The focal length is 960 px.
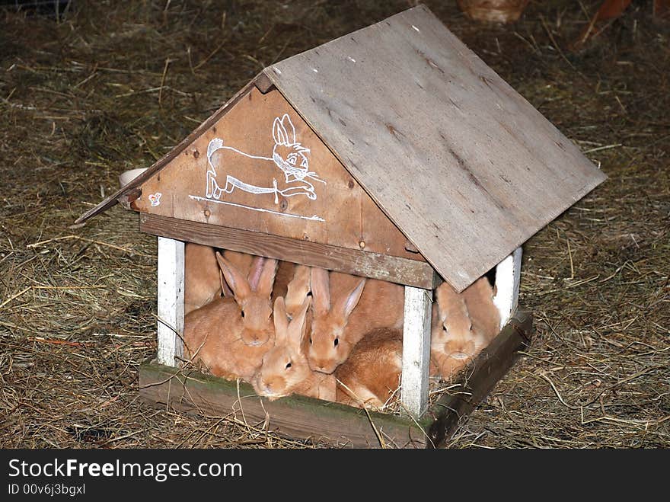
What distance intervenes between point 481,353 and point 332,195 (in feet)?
3.86

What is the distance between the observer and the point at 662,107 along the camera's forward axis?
712 cm

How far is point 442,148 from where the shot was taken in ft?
11.3

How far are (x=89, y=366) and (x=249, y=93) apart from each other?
1.57 meters

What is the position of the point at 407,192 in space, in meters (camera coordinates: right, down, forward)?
(0.24, -0.19, 3.15)

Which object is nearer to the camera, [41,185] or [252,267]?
[252,267]

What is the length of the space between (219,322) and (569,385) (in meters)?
1.51

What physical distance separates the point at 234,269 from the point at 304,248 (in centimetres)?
70

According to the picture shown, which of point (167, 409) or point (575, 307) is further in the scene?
point (575, 307)

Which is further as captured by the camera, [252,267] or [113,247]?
[113,247]

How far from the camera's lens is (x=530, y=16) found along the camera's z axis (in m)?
8.66

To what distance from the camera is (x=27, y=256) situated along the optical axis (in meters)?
5.00

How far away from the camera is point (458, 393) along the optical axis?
368cm

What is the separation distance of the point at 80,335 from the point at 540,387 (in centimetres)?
207

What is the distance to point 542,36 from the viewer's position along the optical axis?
324 inches

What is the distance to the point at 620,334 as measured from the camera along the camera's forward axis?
4480 mm

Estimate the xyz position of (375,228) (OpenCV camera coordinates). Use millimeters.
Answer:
(136, -76, 3193)

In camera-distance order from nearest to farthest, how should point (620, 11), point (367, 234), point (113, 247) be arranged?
1. point (367, 234)
2. point (113, 247)
3. point (620, 11)

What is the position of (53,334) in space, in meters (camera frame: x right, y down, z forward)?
(-1.28, 0.38, 4.37)

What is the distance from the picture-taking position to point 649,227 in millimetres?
5594

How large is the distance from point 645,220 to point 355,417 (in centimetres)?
292

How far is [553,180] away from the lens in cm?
377

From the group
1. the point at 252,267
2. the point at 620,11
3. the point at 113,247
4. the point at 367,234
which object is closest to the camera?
the point at 367,234
